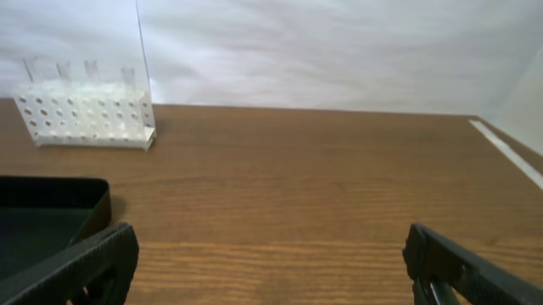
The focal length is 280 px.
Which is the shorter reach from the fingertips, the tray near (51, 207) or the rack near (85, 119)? The tray is the closer one.
